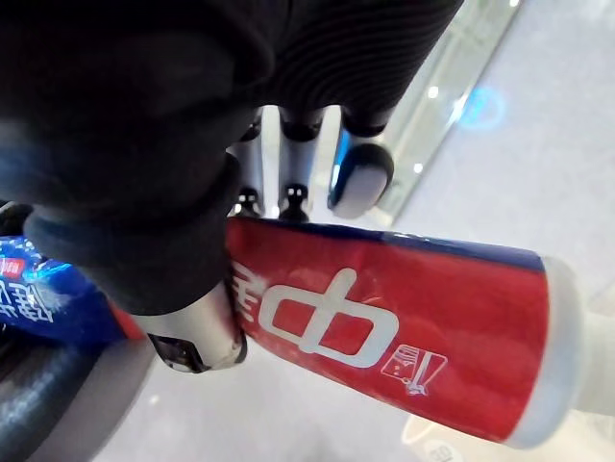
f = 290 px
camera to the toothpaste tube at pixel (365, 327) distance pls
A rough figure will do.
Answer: 3 in
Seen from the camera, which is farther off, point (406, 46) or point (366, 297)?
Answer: Point (366, 297)
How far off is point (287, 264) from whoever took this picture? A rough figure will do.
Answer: 4 in
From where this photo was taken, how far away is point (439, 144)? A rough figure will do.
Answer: 19 in
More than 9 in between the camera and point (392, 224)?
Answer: Yes
